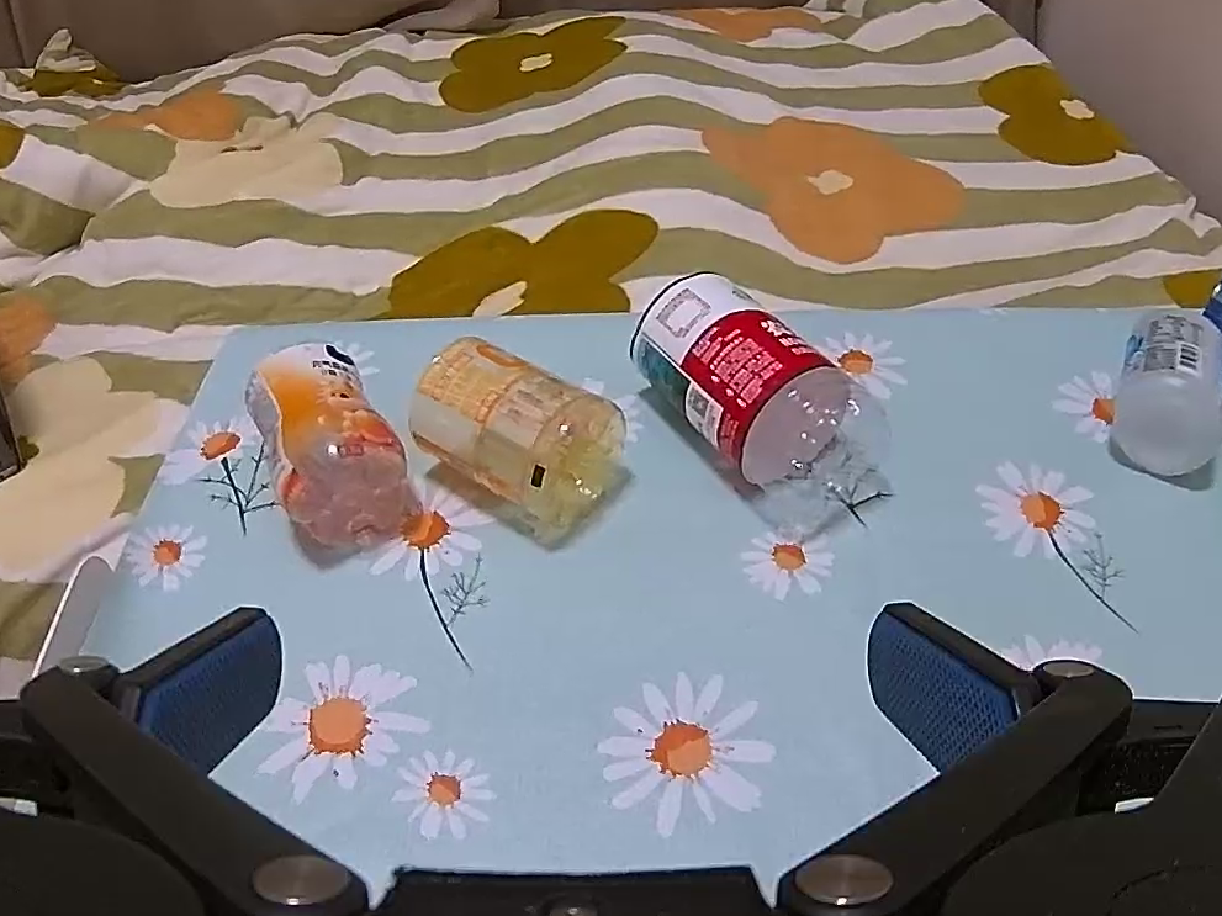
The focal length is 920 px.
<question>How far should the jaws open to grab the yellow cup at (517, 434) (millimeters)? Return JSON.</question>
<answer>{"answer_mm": 58}</answer>
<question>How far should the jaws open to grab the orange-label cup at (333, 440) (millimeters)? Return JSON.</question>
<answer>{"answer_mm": 53}</answer>
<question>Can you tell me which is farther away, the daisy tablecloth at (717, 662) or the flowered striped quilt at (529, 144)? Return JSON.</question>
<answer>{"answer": "flowered striped quilt"}</answer>
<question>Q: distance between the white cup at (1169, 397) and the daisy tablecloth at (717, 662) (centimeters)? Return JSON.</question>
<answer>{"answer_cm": 25.0}</answer>
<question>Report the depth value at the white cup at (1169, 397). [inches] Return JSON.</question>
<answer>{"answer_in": 14.5}</answer>
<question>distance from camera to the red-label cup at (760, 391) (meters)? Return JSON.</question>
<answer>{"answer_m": 0.378}</answer>
